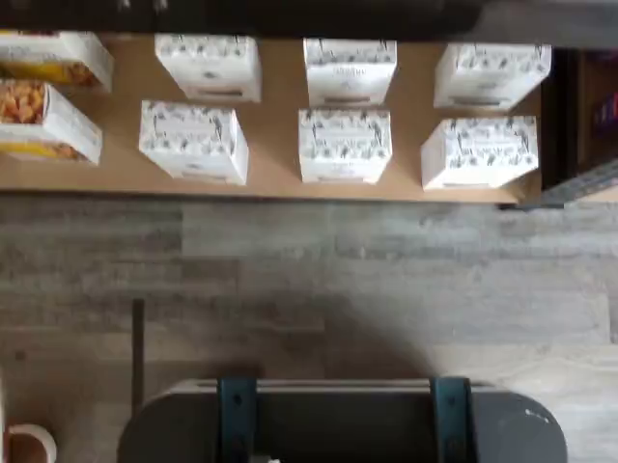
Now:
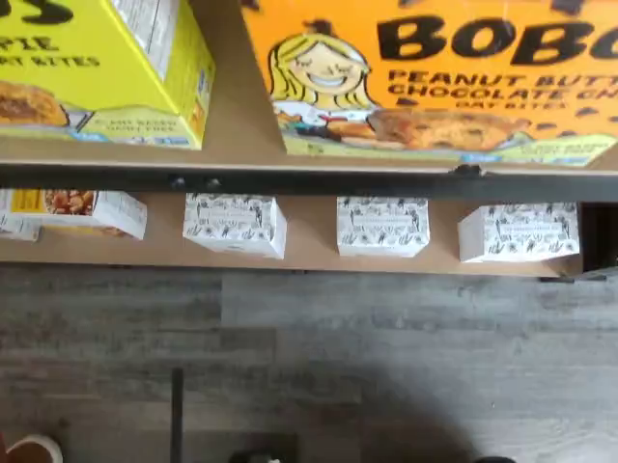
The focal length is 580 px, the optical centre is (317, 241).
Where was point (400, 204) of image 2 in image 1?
[362, 117]
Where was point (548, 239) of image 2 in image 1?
[508, 153]
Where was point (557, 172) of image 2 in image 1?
out of view
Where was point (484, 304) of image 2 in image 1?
[445, 233]
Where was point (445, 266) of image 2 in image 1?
[408, 193]
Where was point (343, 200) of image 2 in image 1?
[305, 113]
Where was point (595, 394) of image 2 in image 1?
[552, 319]
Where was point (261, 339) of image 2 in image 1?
[223, 269]
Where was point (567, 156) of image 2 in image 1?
out of view
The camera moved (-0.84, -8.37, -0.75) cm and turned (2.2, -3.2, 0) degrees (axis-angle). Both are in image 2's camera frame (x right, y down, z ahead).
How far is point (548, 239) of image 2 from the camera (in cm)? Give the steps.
Match in image 1: (508, 153)
Lens distortion: small
Corrected for the turn = (508, 153) rotated by (-2.2, 3.2, 0) degrees = (544, 174)
Disparity in y = 174 − 239 = -65 px
Pixels from centre = 174 − 241 = -67 px
Depth = (focal length × move down − pixels from centre × move ahead) ÷ disparity = (580 × (-8.37) − (-67) × (-0.75)) ÷ (-65) = (-4854.6 − 50.25) ÷ (-65) = -4904.85 ÷ (-65) = 75.5 cm
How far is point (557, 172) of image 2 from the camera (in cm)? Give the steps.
Match in image 1: out of view, so can't triangulate
Estimated depth ≈ 30.4 cm
